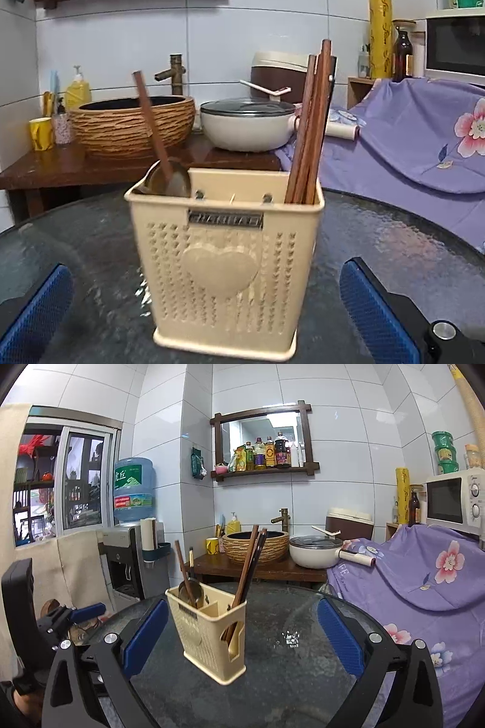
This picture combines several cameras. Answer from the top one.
Question: The cream perforated plastic utensil caddy seen at (227,263) width in centimetres?
Answer: 13.2 centimeters

Question: the cream perforated plastic utensil caddy seen at (227,263) or the woven-look basin seen at (134,124) nearer to camera
Answer: the cream perforated plastic utensil caddy

Question: Tell me the distance from the viewpoint to the wooden-handled metal spoon seen at (161,159). Measure in centimetres.
Answer: 26.9 centimeters

